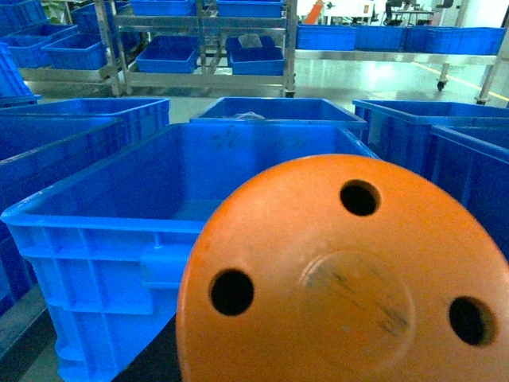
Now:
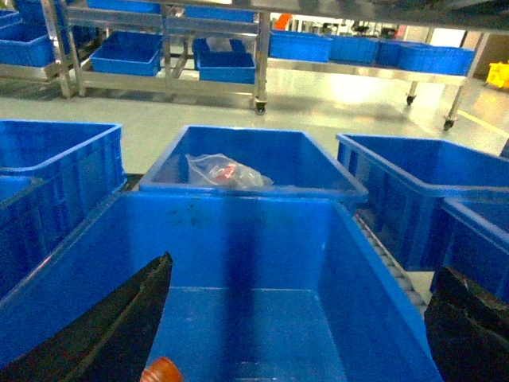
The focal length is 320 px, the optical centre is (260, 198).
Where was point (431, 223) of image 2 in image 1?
[424, 148]
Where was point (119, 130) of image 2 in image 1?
[168, 102]
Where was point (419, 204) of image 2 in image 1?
[413, 133]
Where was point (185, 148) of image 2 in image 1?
[222, 112]
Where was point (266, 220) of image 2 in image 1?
[285, 142]
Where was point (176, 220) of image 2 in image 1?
[218, 144]
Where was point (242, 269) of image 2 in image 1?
hidden
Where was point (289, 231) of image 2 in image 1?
[303, 151]
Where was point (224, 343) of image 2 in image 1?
hidden
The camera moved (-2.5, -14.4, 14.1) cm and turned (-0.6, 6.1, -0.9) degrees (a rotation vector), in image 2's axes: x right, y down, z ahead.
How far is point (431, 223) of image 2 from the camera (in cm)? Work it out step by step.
In image 1: (424, 148)
Lens distortion: small
Without the rotation = (424, 148) rotated by (0.6, -6.1, 0.9) degrees = (384, 149)
Shift in y = 149 - 223 = -74 px
Pixels from centre = 149 - 198 = -49 px
Depth = (focal length * move down - pixels from centre * move ahead) / shift = (320 * (-14.4) - (-49) * 14.1) / (-74) = (-4608 - (-690.9)) / (-74) = -3917.1 / (-74) = 52.9 cm
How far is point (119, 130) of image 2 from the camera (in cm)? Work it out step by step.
In image 1: (168, 102)
Lens distortion: small
Without the rotation = (168, 102) rotated by (0.6, -6.1, 0.9) degrees = (131, 93)
Shift in y = 93 - 130 = -37 px
Pixels from centre = 93 - 198 = -105 px
Depth = (focal length * move down - pixels from centre * move ahead) / shift = (320 * (-14.4) - (-105) * 14.1) / (-37) = (-4608 - (-1480.5)) / (-37) = -3127.5 / (-37) = 84.5 cm
